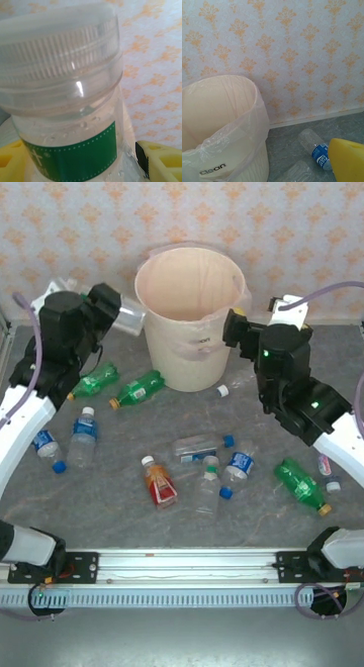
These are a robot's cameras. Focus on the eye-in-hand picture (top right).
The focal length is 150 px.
For the TCP to reach the blue-labelled bottle at (316,147), what translation is needed in the TCP frame?
[A] 19 cm to the left; 28 cm up; 26 cm forward
[B] 19 cm to the right; 28 cm down; 26 cm forward
[C] 19 cm to the left; 28 cm down; 26 cm forward
[D] 19 cm to the right; 28 cm up; 26 cm forward
Answer:
[B]
